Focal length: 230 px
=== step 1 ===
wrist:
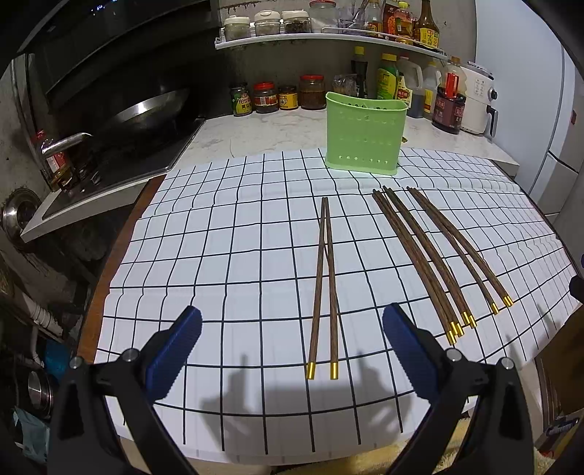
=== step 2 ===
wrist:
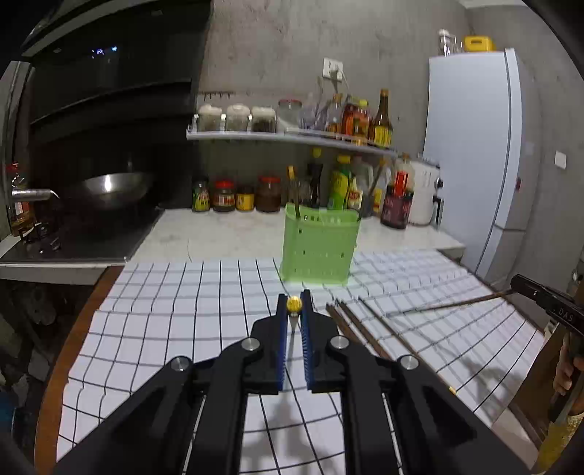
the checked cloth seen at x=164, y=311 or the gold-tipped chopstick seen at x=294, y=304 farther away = the checked cloth
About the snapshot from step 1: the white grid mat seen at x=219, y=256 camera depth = 10.9 inches
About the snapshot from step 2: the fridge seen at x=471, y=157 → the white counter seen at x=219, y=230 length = 40.9 inches
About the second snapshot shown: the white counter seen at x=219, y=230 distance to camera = 25.4 inches
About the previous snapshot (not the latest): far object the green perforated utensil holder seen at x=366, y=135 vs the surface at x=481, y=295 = the green perforated utensil holder seen at x=366, y=135
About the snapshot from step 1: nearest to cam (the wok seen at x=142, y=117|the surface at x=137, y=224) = the surface at x=137, y=224
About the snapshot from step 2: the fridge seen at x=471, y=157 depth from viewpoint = 26.7 inches
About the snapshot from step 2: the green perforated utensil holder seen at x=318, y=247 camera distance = 16.1 inches
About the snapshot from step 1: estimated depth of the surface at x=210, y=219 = 12.7 inches
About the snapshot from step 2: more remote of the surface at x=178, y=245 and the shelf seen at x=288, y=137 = the shelf seen at x=288, y=137
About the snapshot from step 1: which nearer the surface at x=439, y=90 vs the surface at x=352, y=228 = the surface at x=352, y=228
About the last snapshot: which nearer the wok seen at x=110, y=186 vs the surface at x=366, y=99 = the wok seen at x=110, y=186
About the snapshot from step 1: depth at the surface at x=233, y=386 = 6.8 inches
